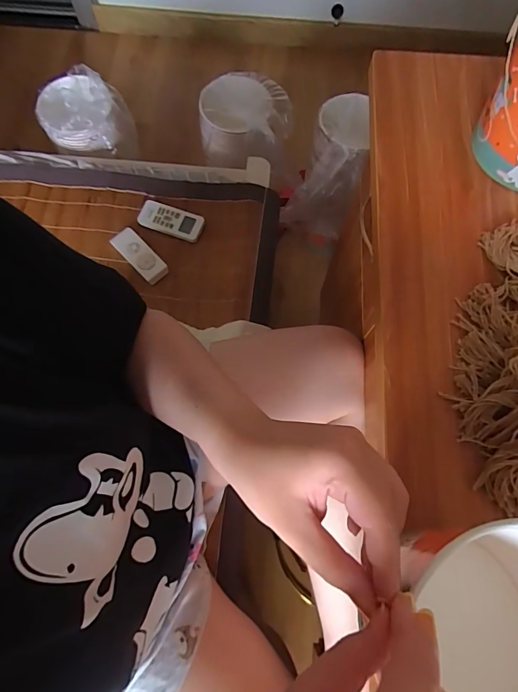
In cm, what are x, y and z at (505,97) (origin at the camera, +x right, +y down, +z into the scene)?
(24.3, -24.4, 39.3)

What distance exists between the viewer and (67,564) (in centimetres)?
27.8

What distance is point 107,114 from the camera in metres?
0.828

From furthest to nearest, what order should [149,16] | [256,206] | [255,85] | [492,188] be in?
[149,16], [255,85], [256,206], [492,188]

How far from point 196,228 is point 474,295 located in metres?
0.541

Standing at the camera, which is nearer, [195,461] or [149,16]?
[195,461]

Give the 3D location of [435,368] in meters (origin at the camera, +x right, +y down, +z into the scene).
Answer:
(0.170, 0.021, 0.384)

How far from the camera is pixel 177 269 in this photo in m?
0.780

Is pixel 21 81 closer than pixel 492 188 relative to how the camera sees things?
No

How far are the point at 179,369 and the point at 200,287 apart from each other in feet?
1.437

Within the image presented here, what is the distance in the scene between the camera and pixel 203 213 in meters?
0.789

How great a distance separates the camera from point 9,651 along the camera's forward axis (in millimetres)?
237

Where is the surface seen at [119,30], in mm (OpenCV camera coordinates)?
(-493, -1113, 1409)

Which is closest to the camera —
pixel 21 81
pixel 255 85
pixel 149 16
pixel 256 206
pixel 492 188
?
pixel 492 188

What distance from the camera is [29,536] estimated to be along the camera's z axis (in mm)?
256

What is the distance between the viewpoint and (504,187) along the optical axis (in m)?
0.452

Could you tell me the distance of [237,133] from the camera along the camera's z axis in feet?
2.818

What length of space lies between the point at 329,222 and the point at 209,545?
758mm

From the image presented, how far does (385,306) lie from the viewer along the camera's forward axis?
40.3 centimetres

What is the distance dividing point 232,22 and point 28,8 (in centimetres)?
72.1

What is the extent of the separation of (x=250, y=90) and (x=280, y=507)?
0.894 metres
